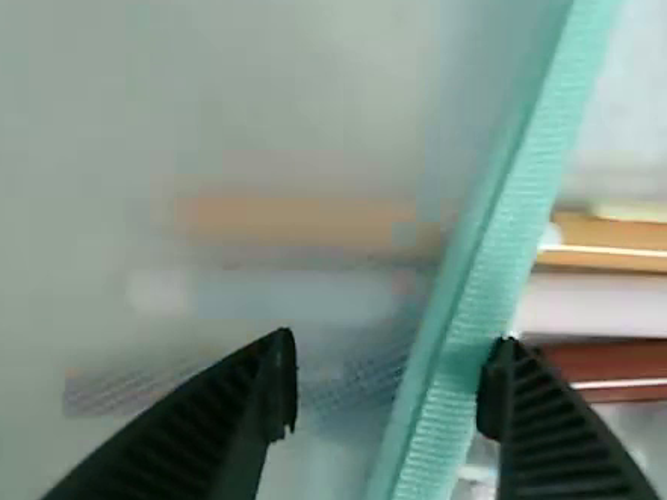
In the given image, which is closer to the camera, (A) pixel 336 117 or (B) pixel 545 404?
(B) pixel 545 404

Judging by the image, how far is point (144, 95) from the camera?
0.146m

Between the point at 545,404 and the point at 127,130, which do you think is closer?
the point at 545,404

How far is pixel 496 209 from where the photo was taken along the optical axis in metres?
0.131

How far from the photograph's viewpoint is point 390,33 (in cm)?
14.1

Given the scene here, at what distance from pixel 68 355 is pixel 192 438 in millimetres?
71

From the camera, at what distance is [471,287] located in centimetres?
13.3

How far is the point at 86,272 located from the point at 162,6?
6.1cm

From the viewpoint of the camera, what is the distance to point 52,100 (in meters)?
0.147

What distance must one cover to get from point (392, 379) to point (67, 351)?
75 mm

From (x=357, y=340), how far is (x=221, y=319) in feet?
0.102

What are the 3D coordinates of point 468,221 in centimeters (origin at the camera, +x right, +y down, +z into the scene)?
(2.8, -0.6, 14.1)

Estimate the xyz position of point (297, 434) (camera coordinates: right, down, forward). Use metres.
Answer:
(-0.008, 0.043, 0.159)

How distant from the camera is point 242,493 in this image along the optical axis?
0.353 feet

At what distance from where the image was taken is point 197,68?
14.4cm

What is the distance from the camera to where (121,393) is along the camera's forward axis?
16.0 centimetres

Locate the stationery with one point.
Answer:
[637,311]
